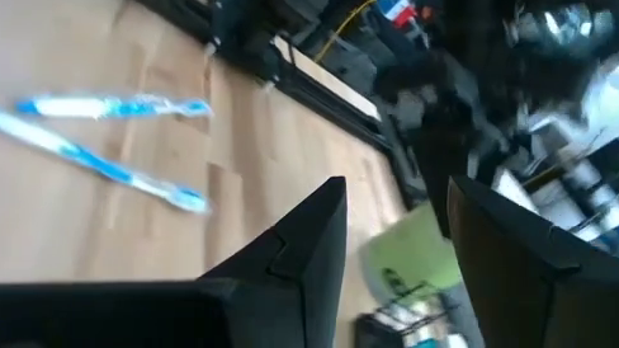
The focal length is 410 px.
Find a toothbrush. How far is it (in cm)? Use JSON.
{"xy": [141, 106], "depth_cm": 42.0}
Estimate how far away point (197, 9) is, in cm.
60.0
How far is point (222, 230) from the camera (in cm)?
40.4
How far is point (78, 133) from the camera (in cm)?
34.8
